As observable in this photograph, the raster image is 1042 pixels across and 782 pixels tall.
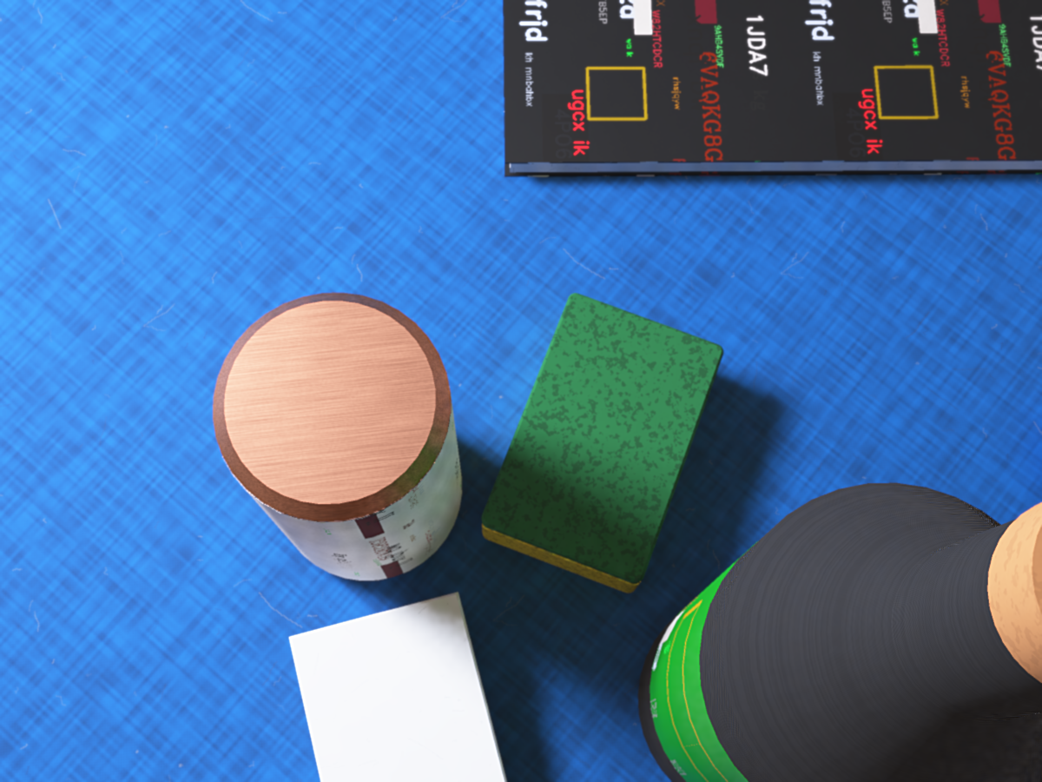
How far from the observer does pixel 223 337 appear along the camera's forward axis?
503 mm

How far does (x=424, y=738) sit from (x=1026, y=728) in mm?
237

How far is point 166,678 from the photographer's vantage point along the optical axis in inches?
18.47

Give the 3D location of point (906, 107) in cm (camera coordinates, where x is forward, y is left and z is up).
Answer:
(52.0, -14.9, 10.9)

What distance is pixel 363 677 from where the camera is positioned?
44.6cm

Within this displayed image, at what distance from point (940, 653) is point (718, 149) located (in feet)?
1.058

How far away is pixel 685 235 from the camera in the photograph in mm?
518

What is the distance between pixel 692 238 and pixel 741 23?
88 mm

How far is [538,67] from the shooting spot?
522mm

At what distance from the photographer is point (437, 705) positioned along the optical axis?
443mm

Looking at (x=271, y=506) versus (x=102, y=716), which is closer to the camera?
(x=271, y=506)

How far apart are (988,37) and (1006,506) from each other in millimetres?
184

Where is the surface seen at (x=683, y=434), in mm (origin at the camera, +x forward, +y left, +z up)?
(465, -56, -15)

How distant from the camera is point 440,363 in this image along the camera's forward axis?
37.8 centimetres

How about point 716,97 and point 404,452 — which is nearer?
point 404,452

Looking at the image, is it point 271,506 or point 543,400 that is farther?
point 543,400

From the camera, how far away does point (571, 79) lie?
521 millimetres
